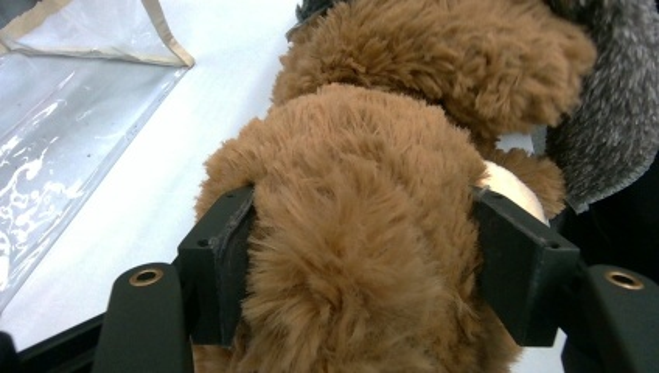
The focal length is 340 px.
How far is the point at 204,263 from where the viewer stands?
6.9 cm

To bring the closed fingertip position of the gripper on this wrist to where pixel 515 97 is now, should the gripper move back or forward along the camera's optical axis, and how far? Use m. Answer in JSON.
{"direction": "forward", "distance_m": 0.031}

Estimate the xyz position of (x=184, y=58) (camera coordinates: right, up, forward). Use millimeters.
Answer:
(-133, 118, 308)

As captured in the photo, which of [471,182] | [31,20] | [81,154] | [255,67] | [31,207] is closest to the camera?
[471,182]

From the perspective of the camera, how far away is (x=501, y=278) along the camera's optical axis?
8.1 cm

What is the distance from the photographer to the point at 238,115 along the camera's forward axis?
0.901 feet

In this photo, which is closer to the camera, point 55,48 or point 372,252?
point 372,252

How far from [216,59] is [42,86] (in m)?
0.159

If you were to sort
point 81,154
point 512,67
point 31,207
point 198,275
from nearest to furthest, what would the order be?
point 198,275, point 512,67, point 31,207, point 81,154

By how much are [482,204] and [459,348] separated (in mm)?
37

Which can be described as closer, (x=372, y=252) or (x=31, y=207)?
(x=372, y=252)

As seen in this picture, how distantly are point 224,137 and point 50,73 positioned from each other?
20.5 centimetres

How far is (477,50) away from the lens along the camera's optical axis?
14.4 cm

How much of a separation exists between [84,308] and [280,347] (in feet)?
0.564

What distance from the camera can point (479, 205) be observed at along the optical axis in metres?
0.091

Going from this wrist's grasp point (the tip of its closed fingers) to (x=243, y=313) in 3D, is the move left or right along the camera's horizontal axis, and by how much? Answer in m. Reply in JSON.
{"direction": "left", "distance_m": 0.030}

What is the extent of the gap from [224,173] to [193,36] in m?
0.307

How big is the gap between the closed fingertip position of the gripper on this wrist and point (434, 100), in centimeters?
7.2

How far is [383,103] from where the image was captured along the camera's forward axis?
112 mm

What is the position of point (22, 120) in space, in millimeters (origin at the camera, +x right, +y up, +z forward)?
(-258, 56, 281)

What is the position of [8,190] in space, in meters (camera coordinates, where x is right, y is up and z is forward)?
(-0.228, -0.003, 0.238)

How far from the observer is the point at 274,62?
31.4cm

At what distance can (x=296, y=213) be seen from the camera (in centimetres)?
8.5

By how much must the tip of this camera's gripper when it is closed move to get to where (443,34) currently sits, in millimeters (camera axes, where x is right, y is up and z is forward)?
(40, 74, 33)

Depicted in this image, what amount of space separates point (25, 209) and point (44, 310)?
3.25 inches

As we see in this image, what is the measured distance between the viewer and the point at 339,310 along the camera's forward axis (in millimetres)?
76
